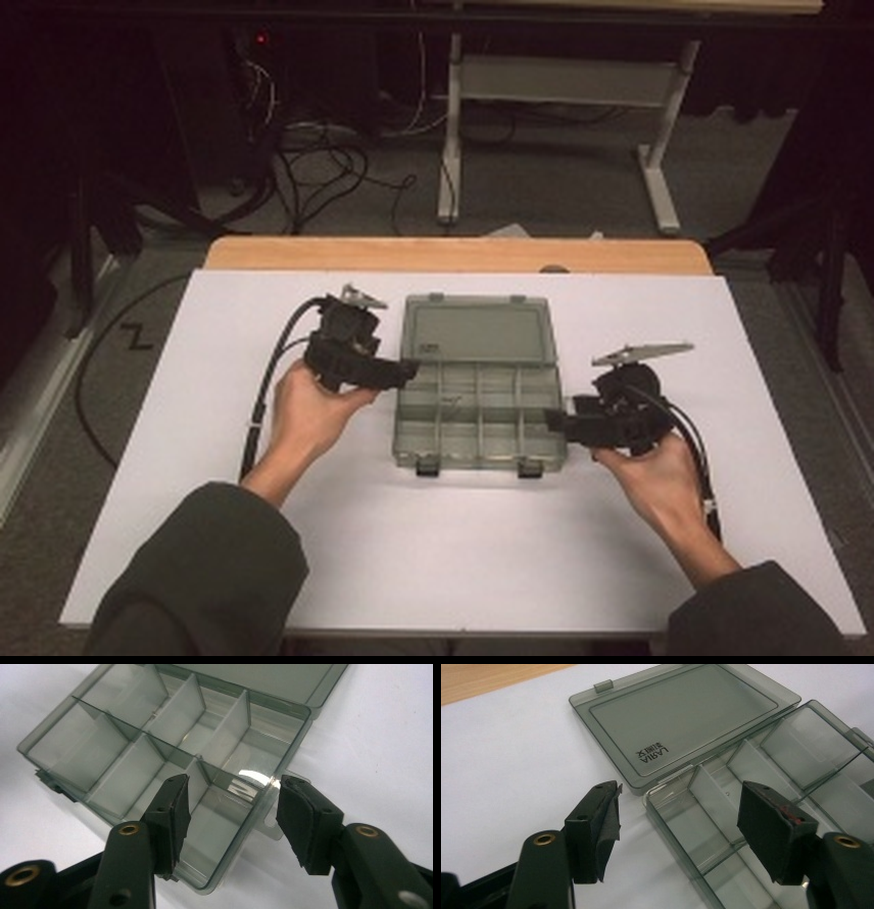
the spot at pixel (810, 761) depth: 193 mm
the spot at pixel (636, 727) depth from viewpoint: 222 mm
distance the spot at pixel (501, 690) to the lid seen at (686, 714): 200 mm
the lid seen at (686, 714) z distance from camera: 240 mm
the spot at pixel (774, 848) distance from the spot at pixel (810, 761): 157 mm
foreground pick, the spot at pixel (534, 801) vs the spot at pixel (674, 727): the spot at pixel (534, 801)
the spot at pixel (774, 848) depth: 76 mm
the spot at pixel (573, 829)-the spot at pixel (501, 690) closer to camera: the spot at pixel (573, 829)
